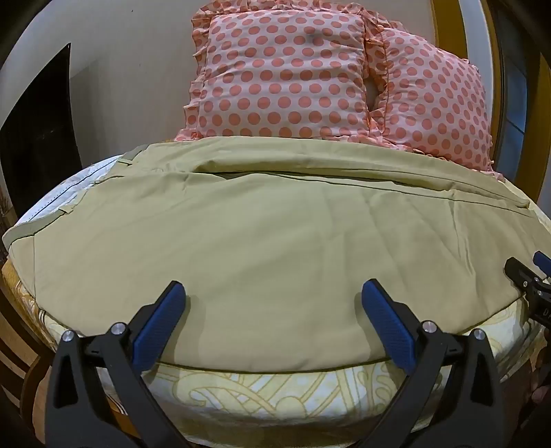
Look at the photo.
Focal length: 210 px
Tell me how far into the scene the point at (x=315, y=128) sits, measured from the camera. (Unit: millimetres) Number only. 412
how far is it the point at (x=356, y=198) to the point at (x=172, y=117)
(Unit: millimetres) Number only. 620
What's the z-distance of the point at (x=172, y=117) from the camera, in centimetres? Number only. 54.4
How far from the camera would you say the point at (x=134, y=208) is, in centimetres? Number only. 19.4
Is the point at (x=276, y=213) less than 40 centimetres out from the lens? yes
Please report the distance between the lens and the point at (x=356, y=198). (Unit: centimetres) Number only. 20.1
